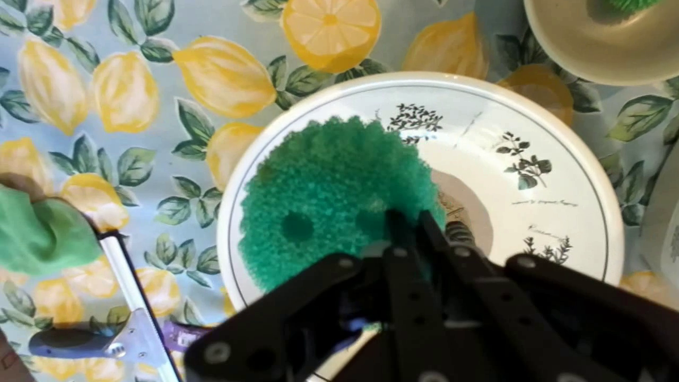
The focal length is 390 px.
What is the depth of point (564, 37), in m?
0.284
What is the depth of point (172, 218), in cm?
42.6
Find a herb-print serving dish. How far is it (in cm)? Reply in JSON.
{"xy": [520, 176], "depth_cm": 33.3}
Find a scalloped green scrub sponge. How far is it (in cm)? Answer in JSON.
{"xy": [342, 173], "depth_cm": 16.1}
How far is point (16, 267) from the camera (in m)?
0.448
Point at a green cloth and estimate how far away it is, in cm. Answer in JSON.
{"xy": [48, 239], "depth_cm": 43.0}
